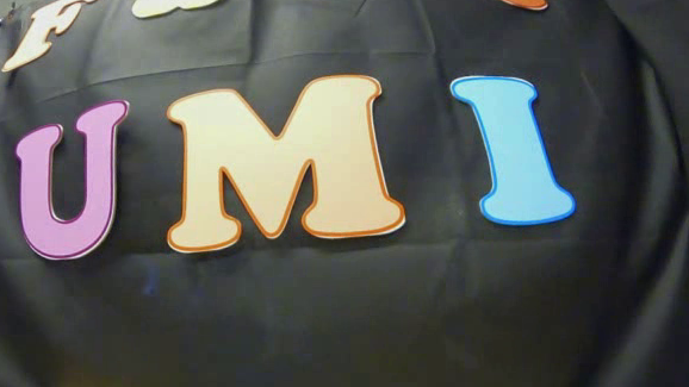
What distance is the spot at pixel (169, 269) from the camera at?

approximately 52.3 centimetres

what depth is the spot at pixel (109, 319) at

approximately 50.1 centimetres

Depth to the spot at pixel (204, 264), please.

approximately 52.5 centimetres

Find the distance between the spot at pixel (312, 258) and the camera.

approximately 52.8 centimetres

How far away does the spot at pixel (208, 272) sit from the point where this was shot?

approximately 52.3 centimetres

